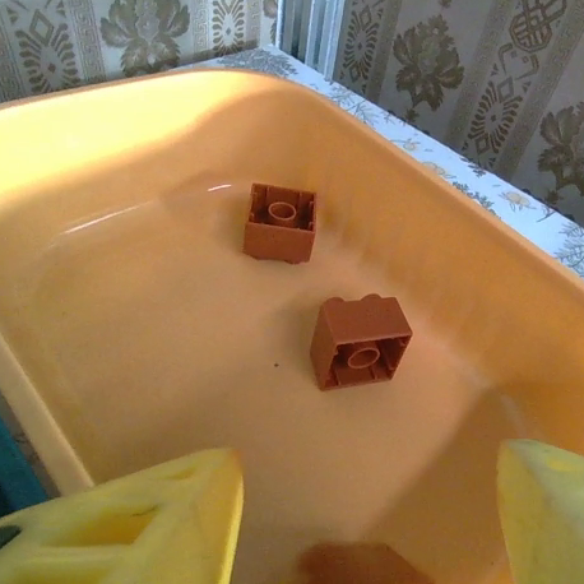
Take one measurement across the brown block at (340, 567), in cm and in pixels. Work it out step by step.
Actual size: about 3.7 cm
Edge pixels: (299, 567), (413, 567)
Apparent size = 413 - 299 = 114 px
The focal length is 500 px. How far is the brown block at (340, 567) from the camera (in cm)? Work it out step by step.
Depth = focal length * actual size / apparent size = 500 * 3.7 / 114 = 16.2 cm
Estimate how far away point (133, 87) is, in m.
0.208
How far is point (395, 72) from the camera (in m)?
0.425
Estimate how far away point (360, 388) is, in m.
0.202
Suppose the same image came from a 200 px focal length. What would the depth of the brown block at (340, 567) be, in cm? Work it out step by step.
Depth = focal length * actual size / apparent size = 200 * 3.7 / 114 = 6.5 cm
